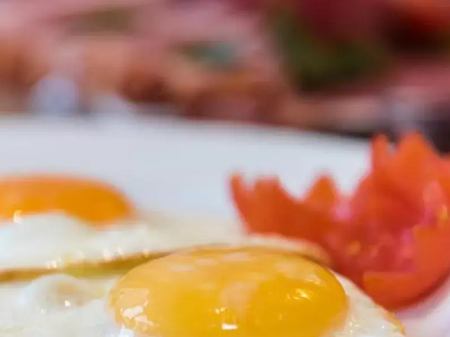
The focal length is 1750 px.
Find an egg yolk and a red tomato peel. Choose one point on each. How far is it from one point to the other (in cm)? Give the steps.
Egg yolk: at (230, 299), depth ≈ 31.4 cm
Red tomato peel: at (391, 213), depth ≈ 36.8 cm
Difference in the image plane ≈ 4.1 cm
Depth difference = 36.8 - 31.4 = 5.4 cm
Distance = √(difference in the image plane² + depth difference²) = √(4.1² + 5.4²) = 6.8 cm
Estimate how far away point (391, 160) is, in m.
0.371
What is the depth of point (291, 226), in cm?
37.0
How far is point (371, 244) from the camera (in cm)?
36.6
